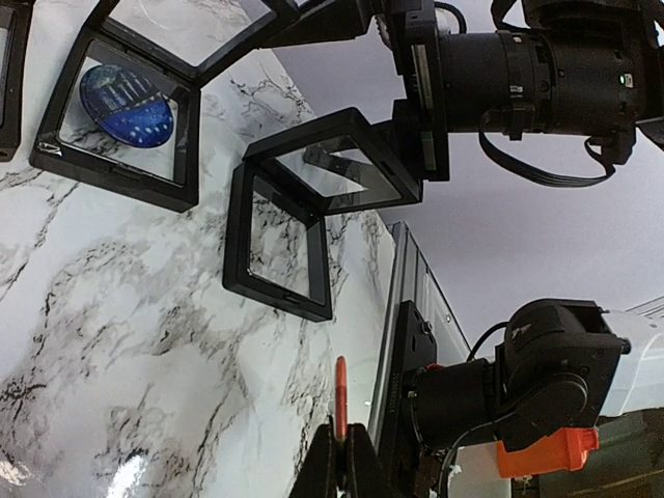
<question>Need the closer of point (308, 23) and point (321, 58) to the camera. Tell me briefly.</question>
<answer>It looks like point (308, 23) is nearer.</answer>
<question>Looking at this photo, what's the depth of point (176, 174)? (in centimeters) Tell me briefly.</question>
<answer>12.8 centimeters.</answer>
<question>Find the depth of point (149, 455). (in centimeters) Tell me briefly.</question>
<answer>The camera is 8.7 centimeters from point (149, 455).</answer>
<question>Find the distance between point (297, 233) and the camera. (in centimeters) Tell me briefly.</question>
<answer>The camera is 20.6 centimeters from point (297, 233).</answer>
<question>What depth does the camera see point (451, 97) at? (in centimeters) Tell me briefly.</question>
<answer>It's roughly 15.3 centimeters from the lens.</answer>
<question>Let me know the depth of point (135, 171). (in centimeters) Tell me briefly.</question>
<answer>It's 11.1 centimeters away.</answer>
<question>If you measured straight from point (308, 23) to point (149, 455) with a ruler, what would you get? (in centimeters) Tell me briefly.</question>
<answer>I get 17.8 centimeters.</answer>
